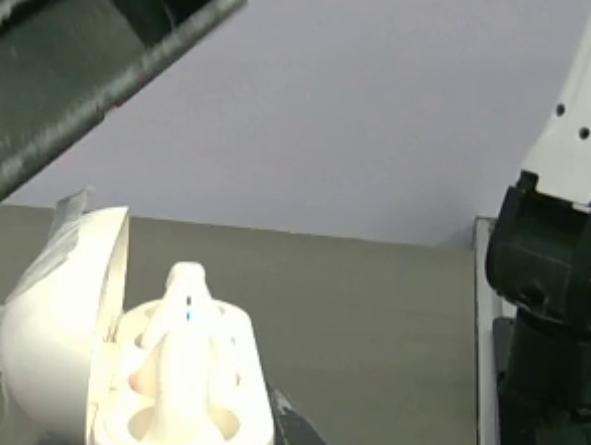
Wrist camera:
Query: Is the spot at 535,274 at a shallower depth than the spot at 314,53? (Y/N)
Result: Y
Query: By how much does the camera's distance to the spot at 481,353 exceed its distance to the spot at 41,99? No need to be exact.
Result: ~47 centimetres
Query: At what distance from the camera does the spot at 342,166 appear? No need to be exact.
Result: ~83 centimetres
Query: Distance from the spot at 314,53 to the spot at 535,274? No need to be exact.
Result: ~39 centimetres
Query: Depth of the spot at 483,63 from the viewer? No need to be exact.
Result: ~78 centimetres
